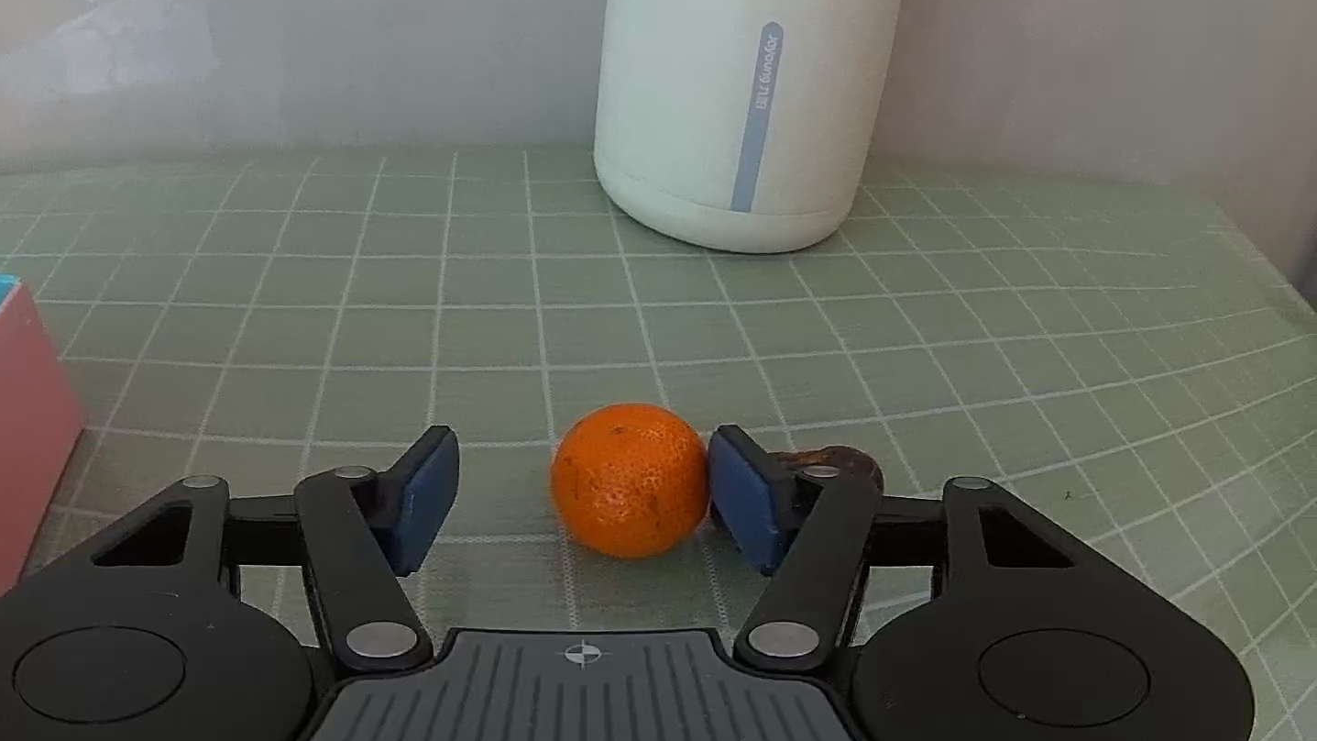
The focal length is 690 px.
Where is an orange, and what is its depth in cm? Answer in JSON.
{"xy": [627, 481], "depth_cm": 14.8}
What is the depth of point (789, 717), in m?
0.05
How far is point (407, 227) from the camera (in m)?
0.29
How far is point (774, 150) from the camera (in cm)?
26.0
